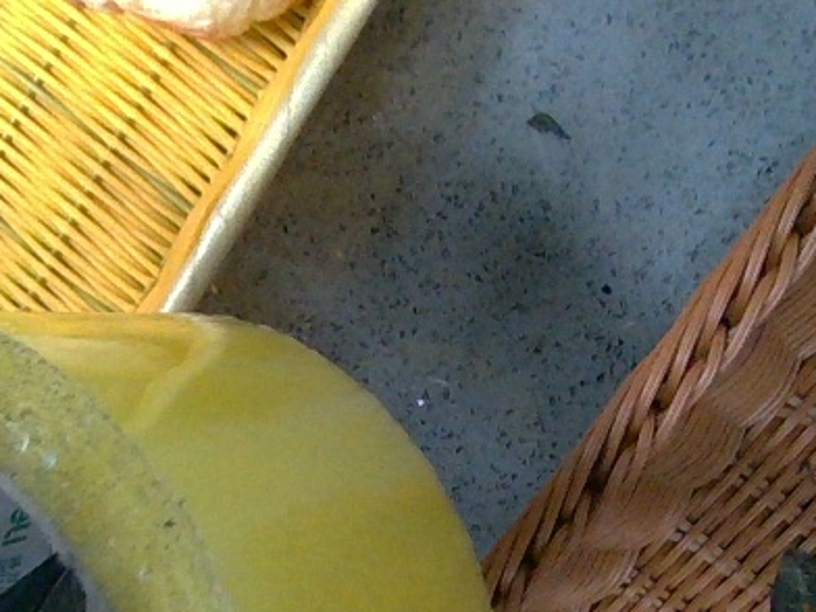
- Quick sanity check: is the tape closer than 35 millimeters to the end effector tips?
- Yes.
